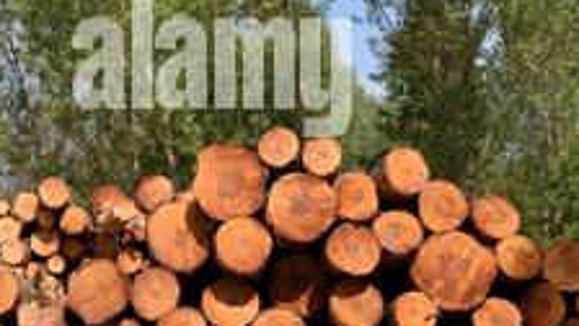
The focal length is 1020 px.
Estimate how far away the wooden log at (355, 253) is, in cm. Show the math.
Edge pixels: (323, 250), (381, 250)
True span: about 21.1 cm
Span in pixels = 381 - 323 = 58 px
Distance from the camera = focal length * true span / span in pixels = 1020 * 21.1 / 58 = 371.1 cm
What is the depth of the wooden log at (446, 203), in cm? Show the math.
Edge pixels: (442, 179), (442, 233)
True span: about 20.1 cm
Span in pixels = 233 - 179 = 54 px
Distance from the camera = focal length * true span / span in pixels = 1020 * 20.1 / 54 = 379.7 cm
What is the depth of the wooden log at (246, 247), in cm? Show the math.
Edge pixels: (242, 217), (242, 277)
True span: about 21.8 cm
Span in pixels = 277 - 217 = 60 px
Distance from the camera = focal length * true span / span in pixels = 1020 * 21.8 / 60 = 370.6 cm
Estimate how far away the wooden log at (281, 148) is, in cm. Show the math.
Edge pixels: (278, 126), (278, 171)
True span: about 16.9 cm
Span in pixels = 171 - 126 = 45 px
Distance from the camera = focal length * true span / span in pixels = 1020 * 16.9 / 45 = 383.1 cm
